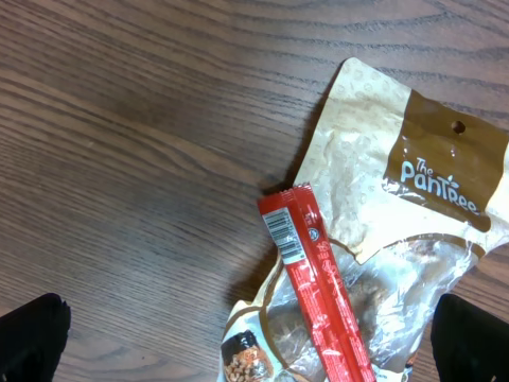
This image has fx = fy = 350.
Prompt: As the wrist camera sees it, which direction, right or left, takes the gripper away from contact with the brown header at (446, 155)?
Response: left

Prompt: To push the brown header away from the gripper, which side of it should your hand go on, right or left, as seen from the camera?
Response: left

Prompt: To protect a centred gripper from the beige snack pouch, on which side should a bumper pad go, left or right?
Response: right

